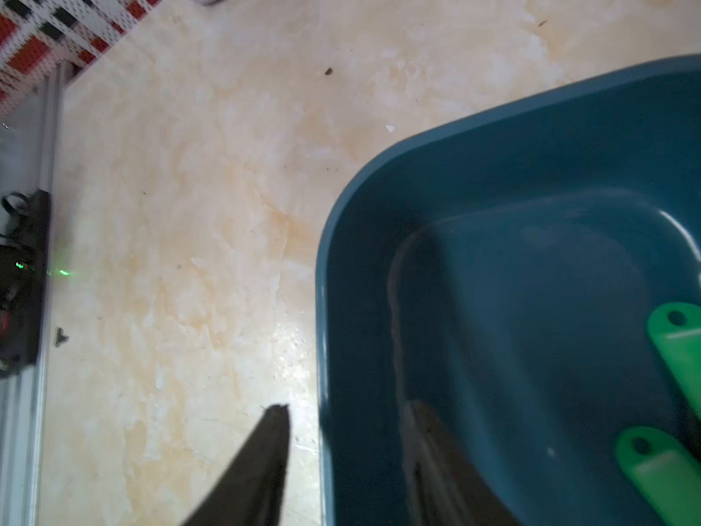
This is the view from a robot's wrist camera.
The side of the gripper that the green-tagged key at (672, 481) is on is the right.
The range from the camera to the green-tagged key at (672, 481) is 0.10 m.
